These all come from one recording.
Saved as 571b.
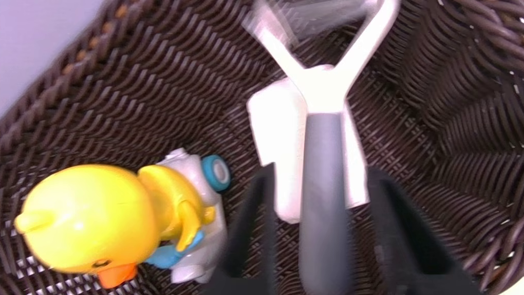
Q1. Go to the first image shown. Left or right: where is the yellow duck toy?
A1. left

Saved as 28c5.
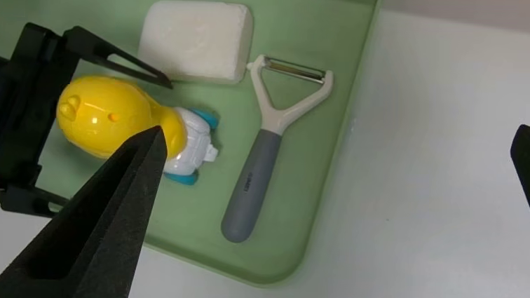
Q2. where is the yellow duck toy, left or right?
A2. left

